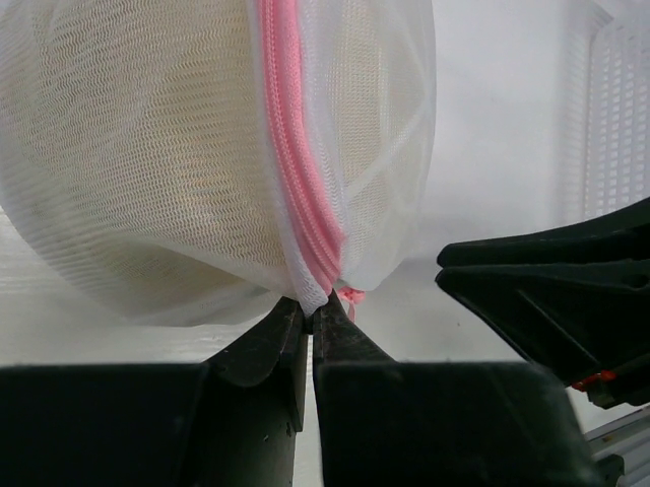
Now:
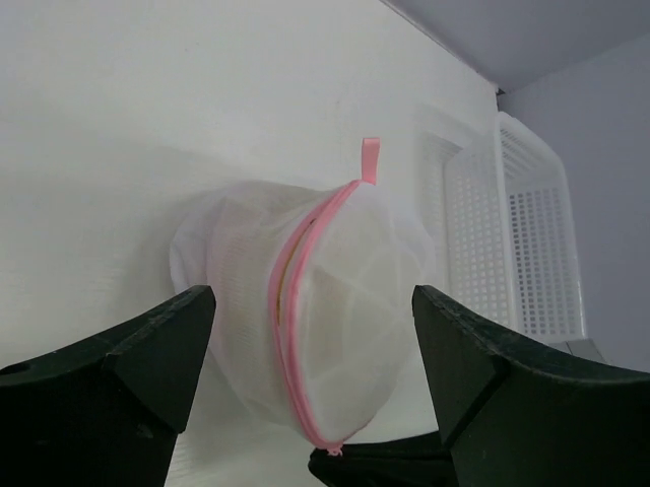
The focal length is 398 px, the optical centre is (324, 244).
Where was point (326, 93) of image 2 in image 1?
out of view
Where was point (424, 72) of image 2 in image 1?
out of view
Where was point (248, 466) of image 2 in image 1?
hidden
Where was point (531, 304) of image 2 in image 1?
out of view
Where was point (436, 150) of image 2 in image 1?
[585, 18]
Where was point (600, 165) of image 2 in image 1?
out of view
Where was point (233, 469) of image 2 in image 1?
hidden
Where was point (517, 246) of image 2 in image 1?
out of view
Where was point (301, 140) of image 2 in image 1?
out of view
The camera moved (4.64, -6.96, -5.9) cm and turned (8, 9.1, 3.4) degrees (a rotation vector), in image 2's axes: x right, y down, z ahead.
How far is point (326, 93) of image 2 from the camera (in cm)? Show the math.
Match in image 1: out of view, so can't triangulate
Depth ≈ 44.0 cm
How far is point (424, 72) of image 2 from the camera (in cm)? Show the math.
Match in image 1: out of view, so can't triangulate
Depth ≈ 59.4 cm
